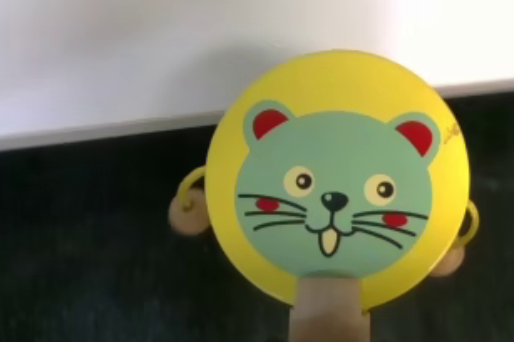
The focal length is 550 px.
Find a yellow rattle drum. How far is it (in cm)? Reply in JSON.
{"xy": [339, 178], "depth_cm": 10.3}
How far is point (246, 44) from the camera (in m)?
0.176
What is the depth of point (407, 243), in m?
0.103
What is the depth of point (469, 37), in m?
0.194
